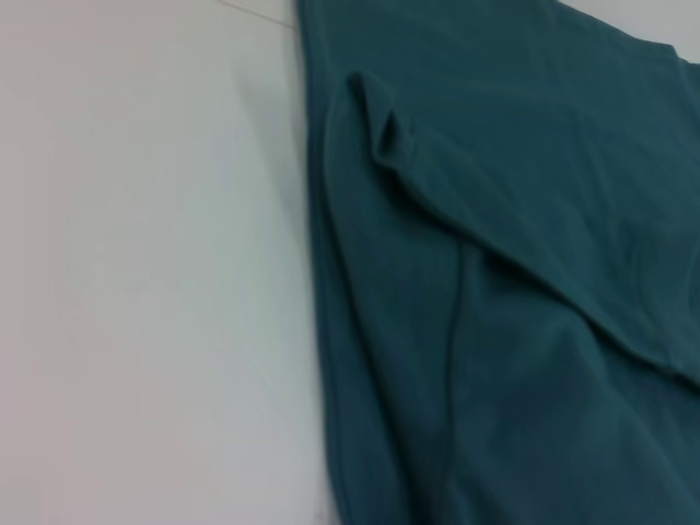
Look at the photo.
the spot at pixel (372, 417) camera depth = 22.3 centimeters.
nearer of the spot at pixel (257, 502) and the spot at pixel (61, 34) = The spot at pixel (257, 502).
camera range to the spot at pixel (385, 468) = 21.5 centimeters.
